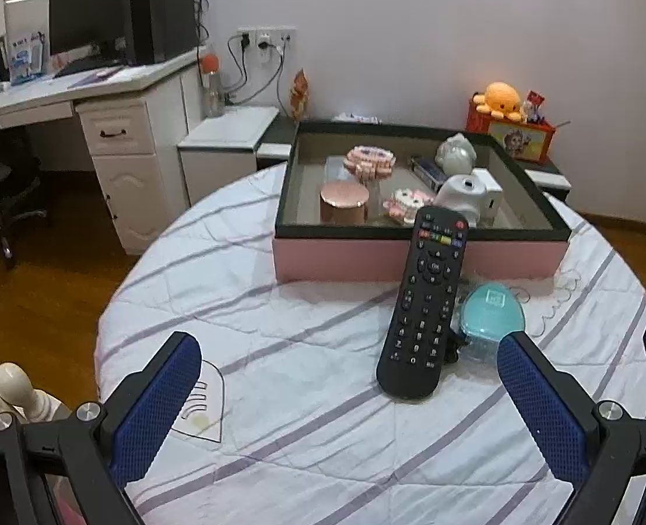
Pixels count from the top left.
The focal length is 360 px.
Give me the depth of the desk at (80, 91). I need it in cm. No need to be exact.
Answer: 88 cm.
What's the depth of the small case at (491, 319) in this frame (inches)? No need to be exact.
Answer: 10 in.
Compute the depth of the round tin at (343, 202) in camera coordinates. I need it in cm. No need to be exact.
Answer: 31 cm.
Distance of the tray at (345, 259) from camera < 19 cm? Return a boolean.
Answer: False
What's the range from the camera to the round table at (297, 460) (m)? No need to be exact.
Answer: 0.20 m.
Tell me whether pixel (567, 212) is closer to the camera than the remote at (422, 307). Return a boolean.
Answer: False
